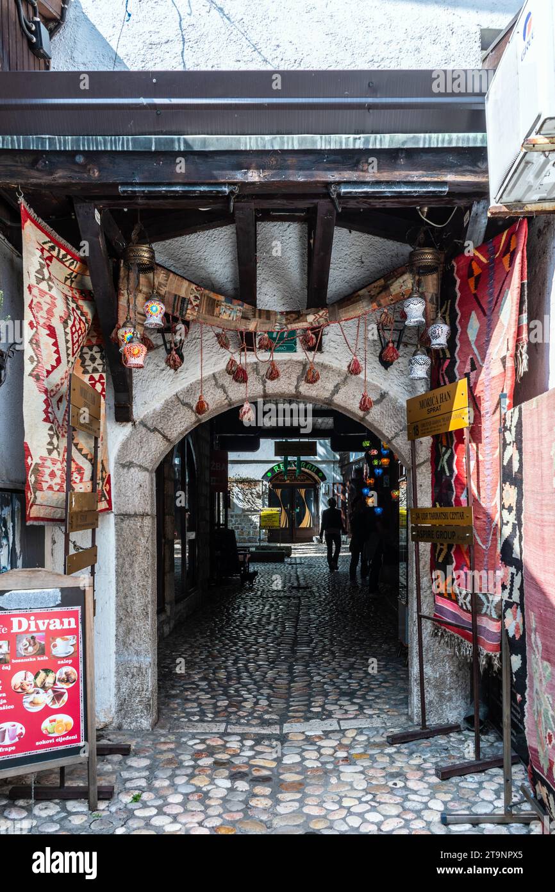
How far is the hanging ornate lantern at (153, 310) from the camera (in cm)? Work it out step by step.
Edge pixels: (154, 296), (155, 329)
Actual size ~ 19.6 cm
Apparent size = sqrt((155 - 154)**2 + (329 - 296)**2) = 33 px
Focal length ~ 650 px
Depth = focal length * actual size / apparent size = 650 * 19.6 / 33 = 386.1 cm
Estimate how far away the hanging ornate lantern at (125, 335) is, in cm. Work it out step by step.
Edge pixels: (128, 318), (120, 352)
Actual size ~ 20.3 cm
Apparent size = sqrt((128 - 120)**2 + (352 - 318)**2) = 35 px
Depth = focal length * actual size / apparent size = 650 * 20.3 / 35 = 377.0 cm
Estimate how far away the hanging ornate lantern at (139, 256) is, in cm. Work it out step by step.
Edge pixels: (124, 258), (155, 258)
Actual size ~ 18.6 cm
Apparent size = 155 - 124 = 31 px
Depth = focal length * actual size / apparent size = 650 * 18.6 / 31 = 390.0 cm
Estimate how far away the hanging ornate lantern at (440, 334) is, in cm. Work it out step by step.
Edge pixels: (438, 313), (445, 349)
Actual size ~ 21.6 cm
Apparent size = sqrt((445 - 438)**2 + (349 - 313)**2) = 37 px
Depth = focal length * actual size / apparent size = 650 * 21.6 / 37 = 379.5 cm
